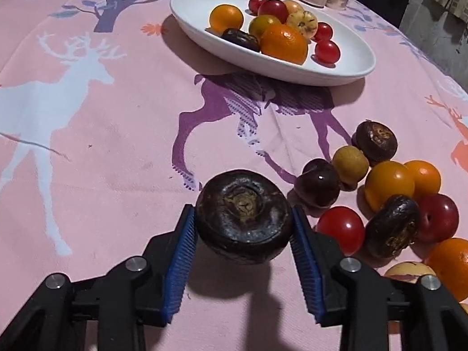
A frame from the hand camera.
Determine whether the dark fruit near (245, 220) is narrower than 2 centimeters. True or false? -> False.
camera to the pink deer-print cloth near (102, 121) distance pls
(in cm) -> 18 centimeters.
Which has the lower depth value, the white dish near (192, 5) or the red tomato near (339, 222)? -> The red tomato.
